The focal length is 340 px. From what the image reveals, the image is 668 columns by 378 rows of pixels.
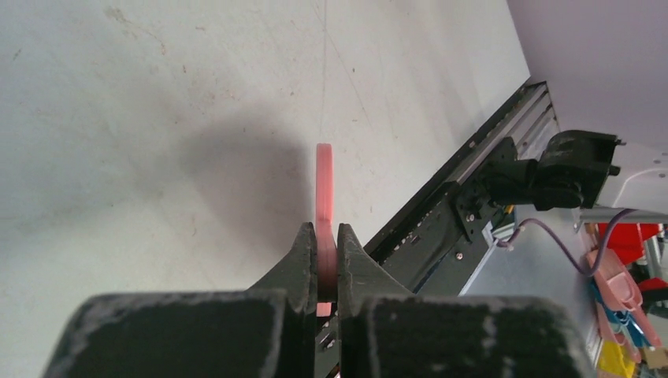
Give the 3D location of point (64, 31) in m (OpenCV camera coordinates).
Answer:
(-0.171, -0.101, 0.212)

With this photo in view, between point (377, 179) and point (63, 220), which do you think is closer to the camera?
point (63, 220)

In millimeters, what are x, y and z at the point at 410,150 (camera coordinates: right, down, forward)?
(89, -48, 406)

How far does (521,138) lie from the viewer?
22.93 inches

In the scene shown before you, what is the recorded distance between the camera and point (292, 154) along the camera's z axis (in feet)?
1.01

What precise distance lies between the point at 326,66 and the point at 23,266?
27.9cm

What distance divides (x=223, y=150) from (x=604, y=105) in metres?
0.70

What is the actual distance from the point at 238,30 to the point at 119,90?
10.8 cm

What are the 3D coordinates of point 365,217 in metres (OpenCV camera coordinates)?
(0.031, 0.029, 0.355)

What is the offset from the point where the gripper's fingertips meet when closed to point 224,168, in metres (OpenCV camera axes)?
(-0.087, -0.035, 0.119)

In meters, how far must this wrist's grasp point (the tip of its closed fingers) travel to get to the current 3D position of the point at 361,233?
0.20

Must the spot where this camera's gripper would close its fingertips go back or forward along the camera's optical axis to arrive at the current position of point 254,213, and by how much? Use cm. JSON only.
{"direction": "forward", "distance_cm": 13.1}

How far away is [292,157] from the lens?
0.31 m

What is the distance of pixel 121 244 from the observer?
0.22m

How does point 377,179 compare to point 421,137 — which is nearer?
point 377,179

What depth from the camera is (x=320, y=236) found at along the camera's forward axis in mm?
120

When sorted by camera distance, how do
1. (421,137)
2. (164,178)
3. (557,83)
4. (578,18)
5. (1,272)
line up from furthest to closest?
(557,83)
(578,18)
(421,137)
(164,178)
(1,272)

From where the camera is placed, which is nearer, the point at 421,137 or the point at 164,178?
the point at 164,178

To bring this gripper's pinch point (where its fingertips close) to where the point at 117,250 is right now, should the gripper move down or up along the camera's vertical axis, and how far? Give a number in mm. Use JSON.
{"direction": "down", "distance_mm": 22}

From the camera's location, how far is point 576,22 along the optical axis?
0.58 metres

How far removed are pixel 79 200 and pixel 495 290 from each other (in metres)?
0.51

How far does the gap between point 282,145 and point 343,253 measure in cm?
21.2

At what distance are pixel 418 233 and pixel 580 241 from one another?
534mm

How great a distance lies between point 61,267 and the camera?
0.666 feet

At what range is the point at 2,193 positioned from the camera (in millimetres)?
190

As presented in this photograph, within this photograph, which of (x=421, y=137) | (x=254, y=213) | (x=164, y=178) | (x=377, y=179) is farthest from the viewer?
(x=421, y=137)

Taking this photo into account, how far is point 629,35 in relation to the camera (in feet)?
1.79
